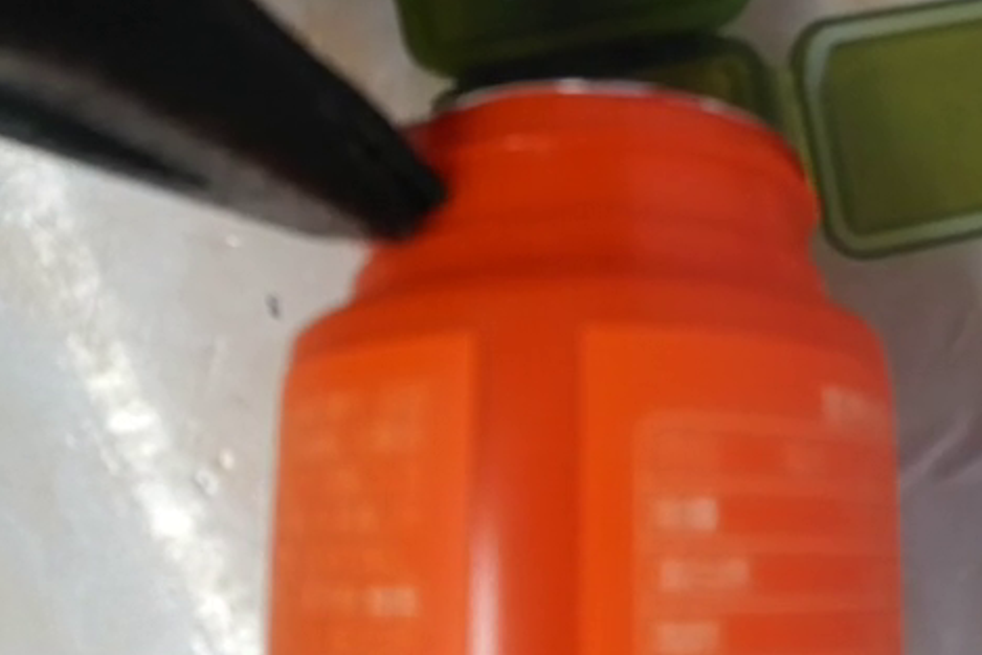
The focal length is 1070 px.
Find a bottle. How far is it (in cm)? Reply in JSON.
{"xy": [587, 482], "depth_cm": 6.4}
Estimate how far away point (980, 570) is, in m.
0.143
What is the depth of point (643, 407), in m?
0.066
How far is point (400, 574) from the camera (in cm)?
6.5
